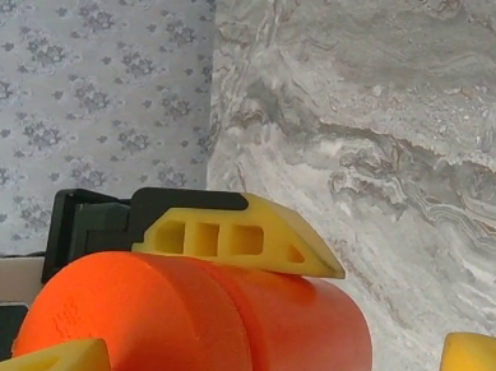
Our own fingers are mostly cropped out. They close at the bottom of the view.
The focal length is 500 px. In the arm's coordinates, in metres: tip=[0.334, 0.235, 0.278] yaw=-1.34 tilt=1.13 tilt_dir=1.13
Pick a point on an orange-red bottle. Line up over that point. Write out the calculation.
Orange-red bottle: at (246, 349)
Spot straight below the gripper: (277, 359)
Error right in the picture ≈ -0.008 m
Error up in the picture ≈ 0.001 m
Picture right, in the arm's axes = (cos(yaw), sin(yaw)) = (cos(-1.34), sin(-1.34)) = (0.229, -0.973)
Picture up, in the arm's axes = (-sin(yaw), cos(yaw)) = (0.973, 0.229)
Move = error right · picture right + error up · picture up = -0.008 · (0.229, -0.973) + 0.001 · (0.973, 0.229) = (-0.001, 0.008) m
New position = tip + move = (0.334, 0.235) + (-0.001, 0.008) = (0.333, 0.243) m
Length of the move = √((-0.001)² + 0.008²) = 0.008 m
Lined up already (within 0.02 m)? 0.008 < 0.02, so yes
